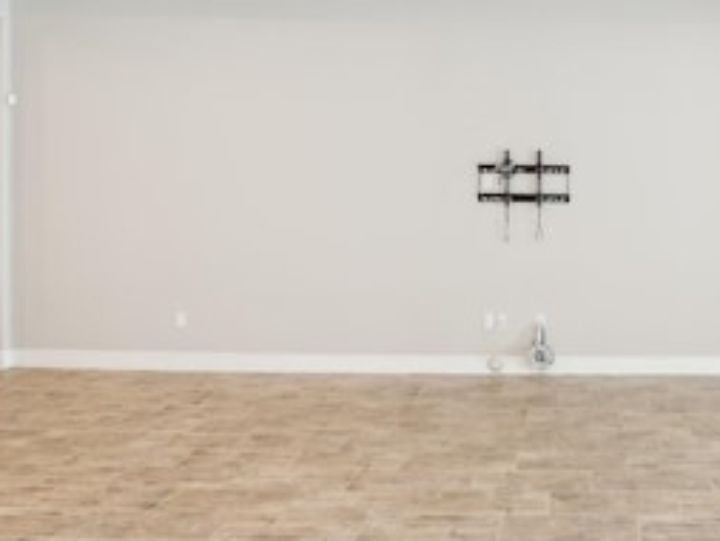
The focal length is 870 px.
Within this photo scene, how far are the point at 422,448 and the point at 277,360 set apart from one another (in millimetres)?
2296

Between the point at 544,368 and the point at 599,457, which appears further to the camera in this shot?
the point at 544,368

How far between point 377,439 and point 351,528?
4.15 feet

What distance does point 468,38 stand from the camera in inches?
256

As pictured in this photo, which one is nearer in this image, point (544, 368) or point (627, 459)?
point (627, 459)

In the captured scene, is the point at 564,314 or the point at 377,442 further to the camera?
the point at 564,314

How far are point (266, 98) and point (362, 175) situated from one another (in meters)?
0.94

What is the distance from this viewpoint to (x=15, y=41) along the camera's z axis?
734cm

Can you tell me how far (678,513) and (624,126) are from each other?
11.0 feet

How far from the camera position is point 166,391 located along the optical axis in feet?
21.7

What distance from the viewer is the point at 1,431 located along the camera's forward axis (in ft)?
19.1

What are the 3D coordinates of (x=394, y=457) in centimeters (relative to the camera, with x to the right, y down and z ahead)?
(21, 98, 485)

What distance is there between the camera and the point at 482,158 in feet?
21.6

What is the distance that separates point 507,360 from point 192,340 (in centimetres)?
240

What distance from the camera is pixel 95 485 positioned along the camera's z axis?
475 centimetres

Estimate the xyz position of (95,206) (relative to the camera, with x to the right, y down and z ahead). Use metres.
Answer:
(-1.91, -0.52, 7.30)

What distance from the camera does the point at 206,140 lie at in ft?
23.1

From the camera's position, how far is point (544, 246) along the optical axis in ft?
21.3

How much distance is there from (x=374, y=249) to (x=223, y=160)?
4.34 feet

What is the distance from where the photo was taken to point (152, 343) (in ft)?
23.9

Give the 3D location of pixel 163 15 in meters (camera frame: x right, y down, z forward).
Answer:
(-1.43, -1.95, 7.02)
